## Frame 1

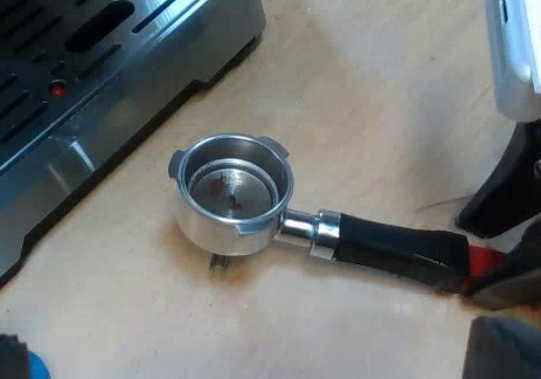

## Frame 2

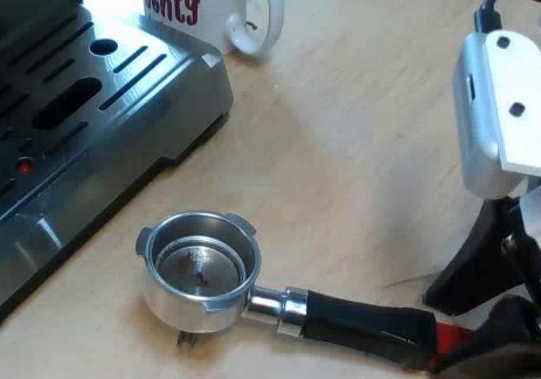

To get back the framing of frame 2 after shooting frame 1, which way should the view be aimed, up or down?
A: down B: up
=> B
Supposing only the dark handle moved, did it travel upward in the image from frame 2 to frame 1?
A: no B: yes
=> B
